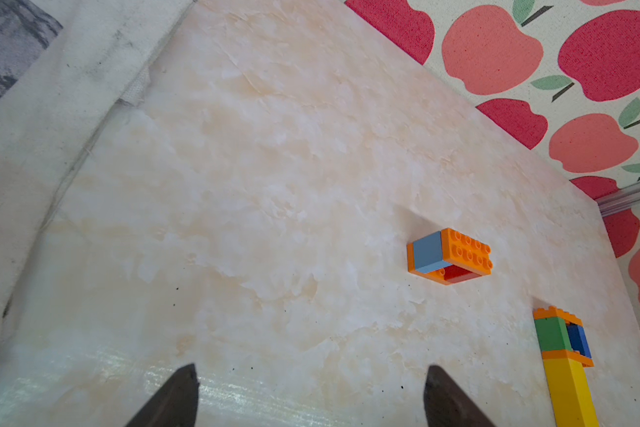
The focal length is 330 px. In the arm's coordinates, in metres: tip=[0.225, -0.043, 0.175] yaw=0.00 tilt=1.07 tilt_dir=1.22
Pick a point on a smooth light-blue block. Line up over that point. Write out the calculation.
Smooth light-blue block: pixel (427, 246)
Spot straight below the gripper: (180, 382)
Gap right in the picture ≈ 0.231 m
Gap up in the picture ≈ 0.122 m
Picture right, in the arm's axes = (cos(yaw), sin(yaw)) = (cos(0.00), sin(0.00)) = (1.000, 0.000)
Picture up, in the arm's axes = (-sin(yaw), cos(yaw)) = (0.000, 1.000)
Move = gap right × picture right + gap up × picture up = 0.231 × (1.000, 0.000) + 0.122 × (0.000, 1.000) = (0.231, 0.122) m
Target = tip + move = (0.225, -0.043) + (0.231, 0.122) = (0.456, 0.079) m
Distance to move = √(0.231² + 0.122²) = 0.261 m
Already lined up (within 0.02 m)? 0.261 ≥ 0.02, so no
